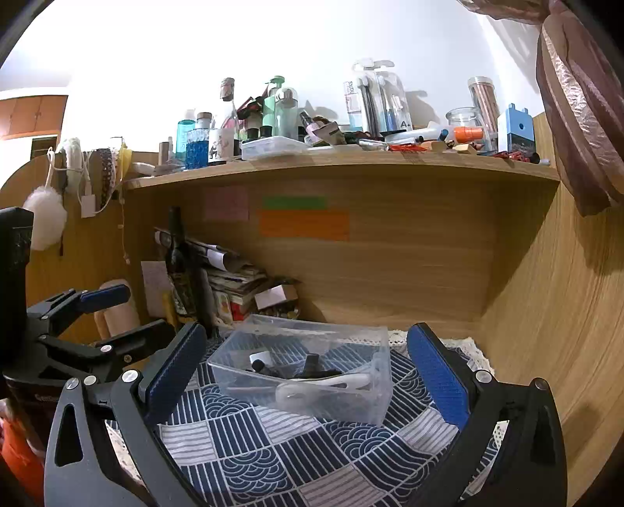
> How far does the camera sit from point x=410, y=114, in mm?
389
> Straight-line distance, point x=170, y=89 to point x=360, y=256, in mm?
821
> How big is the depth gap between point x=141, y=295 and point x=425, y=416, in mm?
221
